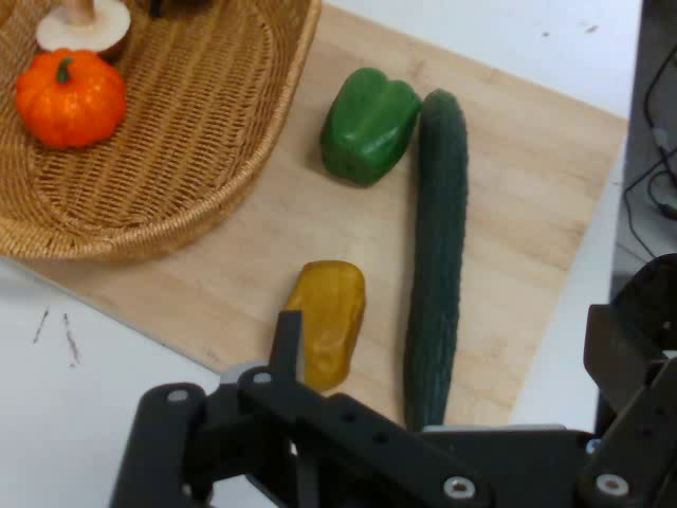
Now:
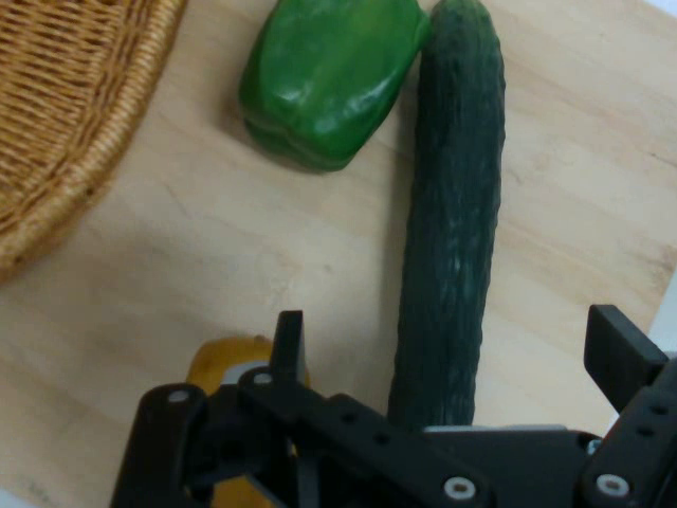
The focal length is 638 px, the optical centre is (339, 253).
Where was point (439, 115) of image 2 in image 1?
[430, 147]
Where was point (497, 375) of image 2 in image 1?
[476, 293]
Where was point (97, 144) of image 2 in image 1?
[255, 156]
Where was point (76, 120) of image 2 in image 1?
[230, 165]
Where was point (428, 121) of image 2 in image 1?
[424, 151]
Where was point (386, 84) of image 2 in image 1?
[398, 128]
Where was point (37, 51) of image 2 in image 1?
[207, 132]
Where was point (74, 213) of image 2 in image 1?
[243, 189]
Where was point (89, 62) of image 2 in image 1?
[235, 137]
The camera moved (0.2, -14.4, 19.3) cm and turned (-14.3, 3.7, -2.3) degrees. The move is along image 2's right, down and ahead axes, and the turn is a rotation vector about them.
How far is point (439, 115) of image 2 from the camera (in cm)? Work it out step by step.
Same point in image 1: (430, 147)
Lens distortion: small
Without the rotation = (430, 147) rotated by (14.3, -3.7, 2.3) degrees = (401, -23)
Disparity in y = -23 - 115 = -138 px
Pixels from centre = -23 - 253 = -276 px
Depth = (focal length * move down - pixels from centre * move ahead) / disparity = (638 * (-14.4) - (-276) * 19.3) / (-138) = (-9187.2 - (-5326.8)) / (-138) = -3860.4 / (-138) = 28.0 cm
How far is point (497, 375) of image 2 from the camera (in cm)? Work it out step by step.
Same point in image 1: (476, 293)
Lens distortion: small
Without the rotation = (476, 293) rotated by (14.3, -3.7, 2.3) degrees = (436, 137)
Disparity in y = 137 - 375 = -238 px
Pixels from centre = 137 - 253 = -116 px
Depth = (focal length * move down - pixels from centre * move ahead) / disparity = (638 * (-14.4) - (-116) * 19.3) / (-238) = (-9187.2 - (-2238.8)) / (-238) = -6948.4 / (-238) = 29.2 cm
